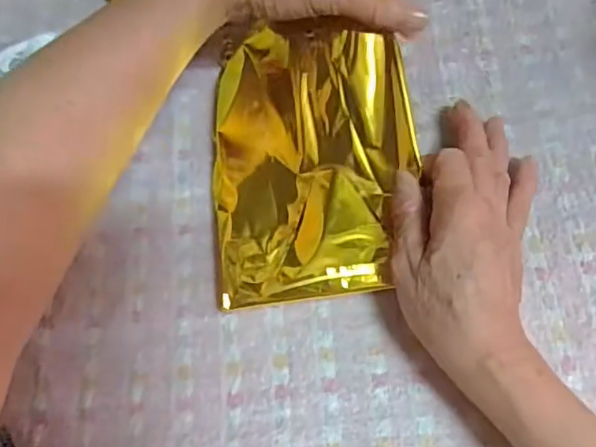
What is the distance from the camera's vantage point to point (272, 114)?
38.5cm

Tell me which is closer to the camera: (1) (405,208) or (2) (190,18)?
(2) (190,18)

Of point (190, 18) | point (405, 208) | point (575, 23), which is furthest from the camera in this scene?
point (575, 23)

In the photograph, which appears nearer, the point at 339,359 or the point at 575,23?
the point at 339,359

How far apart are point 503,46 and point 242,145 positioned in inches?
8.25

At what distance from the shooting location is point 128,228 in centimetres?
38.6

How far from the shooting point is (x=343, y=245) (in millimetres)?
359

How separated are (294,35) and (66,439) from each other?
0.951 ft

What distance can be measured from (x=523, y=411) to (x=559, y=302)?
0.099 m

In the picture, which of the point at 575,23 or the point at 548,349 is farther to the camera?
the point at 575,23

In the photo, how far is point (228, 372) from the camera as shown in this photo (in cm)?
34.8

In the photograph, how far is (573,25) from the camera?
418mm

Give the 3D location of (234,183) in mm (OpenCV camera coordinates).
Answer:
(-43, -27, 381)

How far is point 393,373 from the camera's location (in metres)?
0.343

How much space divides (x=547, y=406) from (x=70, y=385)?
274 mm

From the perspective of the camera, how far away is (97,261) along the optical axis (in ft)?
1.246

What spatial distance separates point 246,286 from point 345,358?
0.076 meters

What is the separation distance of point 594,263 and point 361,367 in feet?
0.535

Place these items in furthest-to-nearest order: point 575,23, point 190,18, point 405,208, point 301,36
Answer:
point 575,23, point 301,36, point 405,208, point 190,18

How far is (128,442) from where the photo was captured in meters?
0.335

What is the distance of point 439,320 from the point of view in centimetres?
29.8

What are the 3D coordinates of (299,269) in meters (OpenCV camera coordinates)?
(0.001, 0.029, 0.357)

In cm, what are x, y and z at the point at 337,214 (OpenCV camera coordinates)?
(2.5, -0.6, 36.5)
